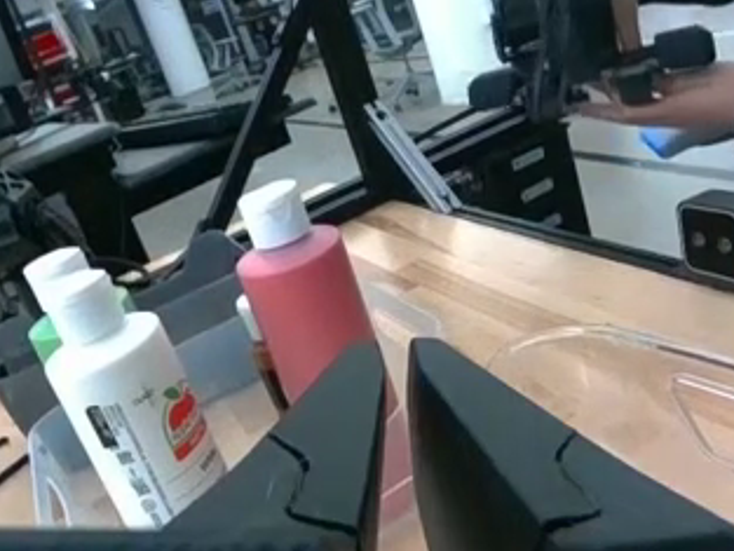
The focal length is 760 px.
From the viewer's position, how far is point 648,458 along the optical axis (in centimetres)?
36.5

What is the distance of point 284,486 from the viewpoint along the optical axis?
0.065 m

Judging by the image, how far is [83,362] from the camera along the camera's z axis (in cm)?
30.8

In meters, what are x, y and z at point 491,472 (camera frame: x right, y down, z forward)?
(0.011, 0.018, 0.072)

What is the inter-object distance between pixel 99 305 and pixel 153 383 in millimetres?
46

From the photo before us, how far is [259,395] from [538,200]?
0.541 meters

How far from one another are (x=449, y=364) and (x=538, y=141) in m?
0.865

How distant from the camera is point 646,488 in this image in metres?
0.067

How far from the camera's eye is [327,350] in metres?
0.330

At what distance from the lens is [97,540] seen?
3.5 centimetres

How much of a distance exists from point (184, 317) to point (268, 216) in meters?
0.205

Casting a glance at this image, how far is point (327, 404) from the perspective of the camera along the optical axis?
0.270ft

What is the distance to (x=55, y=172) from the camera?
3.430 feet

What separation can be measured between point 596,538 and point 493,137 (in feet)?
2.806

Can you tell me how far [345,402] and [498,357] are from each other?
406 mm

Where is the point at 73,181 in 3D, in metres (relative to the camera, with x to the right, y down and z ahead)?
(-0.422, -0.135, 1.063)

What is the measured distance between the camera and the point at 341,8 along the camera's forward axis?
2.598 feet

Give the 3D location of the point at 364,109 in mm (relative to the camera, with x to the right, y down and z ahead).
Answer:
(-4, -179, 808)
